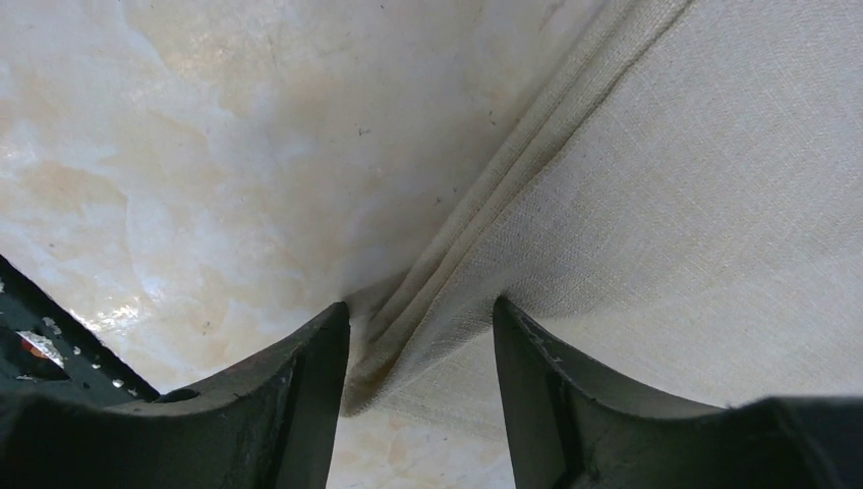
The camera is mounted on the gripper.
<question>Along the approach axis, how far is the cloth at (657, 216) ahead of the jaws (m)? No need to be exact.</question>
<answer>Estimated 0.02 metres.</answer>
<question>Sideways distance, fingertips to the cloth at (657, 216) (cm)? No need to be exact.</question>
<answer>For the cloth at (657, 216): 8 centimetres right.</answer>
